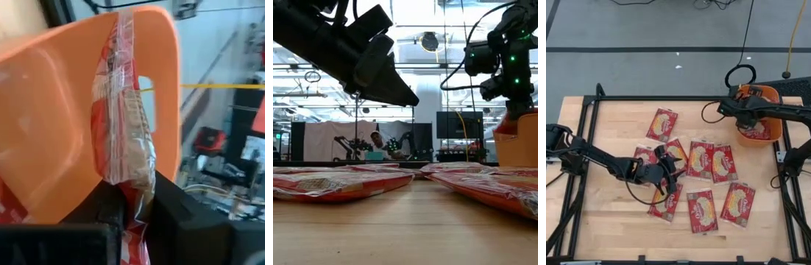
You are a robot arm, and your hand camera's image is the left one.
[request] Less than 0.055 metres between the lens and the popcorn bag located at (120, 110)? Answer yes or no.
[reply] No.
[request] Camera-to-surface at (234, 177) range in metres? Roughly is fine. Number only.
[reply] 4.2
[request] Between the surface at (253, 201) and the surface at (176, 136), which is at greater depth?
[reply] surface at (253, 201)
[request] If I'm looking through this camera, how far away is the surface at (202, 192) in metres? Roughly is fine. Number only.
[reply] 4.2
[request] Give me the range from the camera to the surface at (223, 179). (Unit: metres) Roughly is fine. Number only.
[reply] 4.2
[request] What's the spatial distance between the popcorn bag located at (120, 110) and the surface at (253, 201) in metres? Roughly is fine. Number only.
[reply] 4.7
